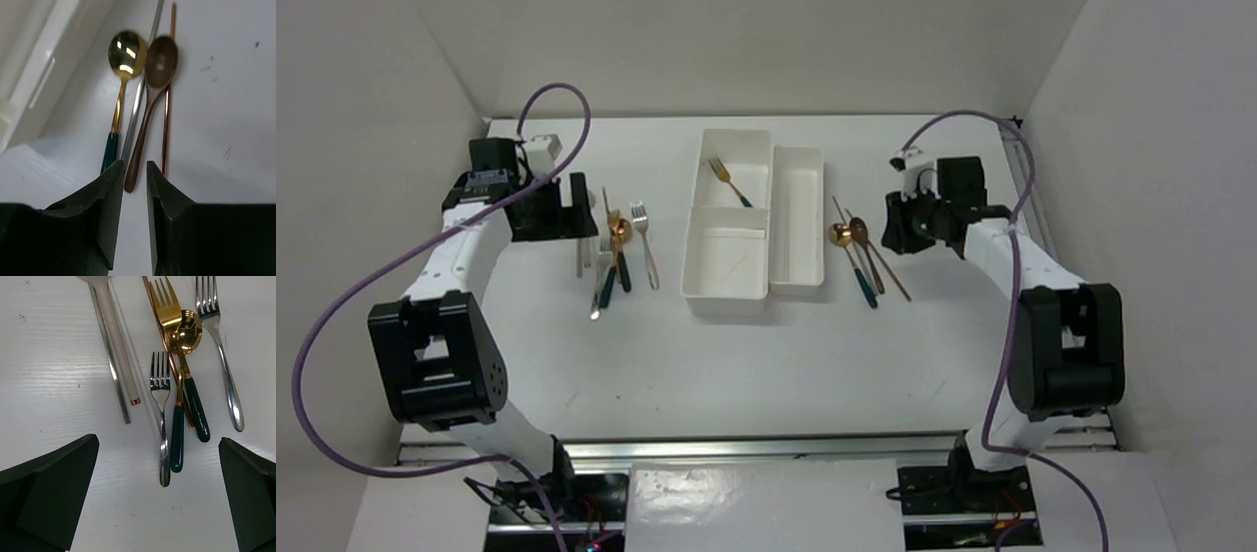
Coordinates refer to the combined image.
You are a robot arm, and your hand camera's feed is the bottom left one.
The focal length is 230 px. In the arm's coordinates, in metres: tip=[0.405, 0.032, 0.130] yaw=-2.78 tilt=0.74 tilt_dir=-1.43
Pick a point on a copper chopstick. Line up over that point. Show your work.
Copper chopstick: at (156, 318)
Going straight down, the gripper lands at: (141, 413)
Offset right in the picture ≈ 0.017 m
Offset up in the picture ≈ 0.104 m
Picture right, in the arm's axes = (cos(yaw), sin(yaw)) = (cos(-2.78), sin(-2.78)) = (-0.935, -0.354)
Picture up, in the arm's axes = (-sin(yaw), cos(yaw)) = (0.354, -0.935)
Move = offset right × picture right + offset up × picture up = 0.017 × (-0.935, -0.354) + 0.104 × (0.354, -0.935) = (0.021, -0.103) m
New position = tip + move = (0.405, 0.032) + (0.021, -0.103) = (0.426, -0.071) m
Distance to move = √(0.021² + (-0.103)²) = 0.105 m
Lined up already (within 0.02 m)? 0.105 ≥ 0.02, so no
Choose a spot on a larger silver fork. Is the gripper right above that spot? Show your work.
Larger silver fork: at (223, 362)
Going straight down, the gripper lands at: (141, 413)
Offset right in the picture ≈ 0.097 m
Offset up in the picture ≈ 0.058 m
Picture right, in the arm's axes = (cos(yaw), sin(yaw)) = (cos(-2.78), sin(-2.78)) = (-0.935, -0.354)
Picture up, in the arm's axes = (-sin(yaw), cos(yaw)) = (0.354, -0.935)
Move = offset right × picture right + offset up × picture up = 0.097 × (-0.935, -0.354) + 0.058 × (0.354, -0.935) = (-0.070, -0.089) m
New position = tip + move = (0.405, 0.032) + (-0.070, -0.089) = (0.335, -0.057) m
Distance to move = √((-0.070)² + (-0.089)²) = 0.113 m
Lined up (within 0.02 m)? 0.113 ≥ 0.02, so no
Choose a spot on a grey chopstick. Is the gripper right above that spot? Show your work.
Grey chopstick: at (111, 362)
Going straight down, the gripper lands at: (141, 413)
Offset right in the picture ≈ -0.032 m
Offset up in the picture ≈ 0.057 m
Picture right, in the arm's axes = (cos(yaw), sin(yaw)) = (cos(-2.78), sin(-2.78)) = (-0.935, -0.354)
Picture up, in the arm's axes = (-sin(yaw), cos(yaw)) = (0.354, -0.935)
Move = offset right × picture right + offset up × picture up = -0.032 × (-0.935, -0.354) + 0.057 × (0.354, -0.935) = (0.050, -0.042) m
New position = tip + move = (0.405, 0.032) + (0.050, -0.042) = (0.455, -0.010) m
Distance to move = √(0.050² + (-0.042)²) = 0.065 m
Lined up (within 0.02 m)? 0.065 ≥ 0.02, so no
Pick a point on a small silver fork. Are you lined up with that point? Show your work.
Small silver fork: at (161, 385)
Going straight down, the gripper lands at: (141, 413)
Offset right in the picture ≈ 0.023 m
Offset up in the picture ≈ 0.032 m
Picture right, in the arm's axes = (cos(yaw), sin(yaw)) = (cos(-2.78), sin(-2.78)) = (-0.935, -0.354)
Picture up, in the arm's axes = (-sin(yaw), cos(yaw)) = (0.354, -0.935)
Move = offset right × picture right + offset up × picture up = 0.023 × (-0.935, -0.354) + 0.032 × (0.354, -0.935) = (-0.010, -0.038) m
New position = tip + move = (0.405, 0.032) + (-0.010, -0.038) = (0.395, -0.006) m
Distance to move = √((-0.010)² + (-0.038)²) = 0.039 m
Lined up (within 0.02 m)? 0.039 ≥ 0.02, so no
